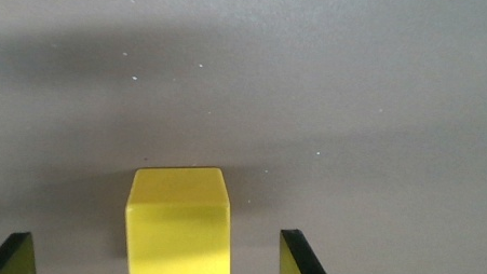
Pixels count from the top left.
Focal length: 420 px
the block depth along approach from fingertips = 39 millimeters.
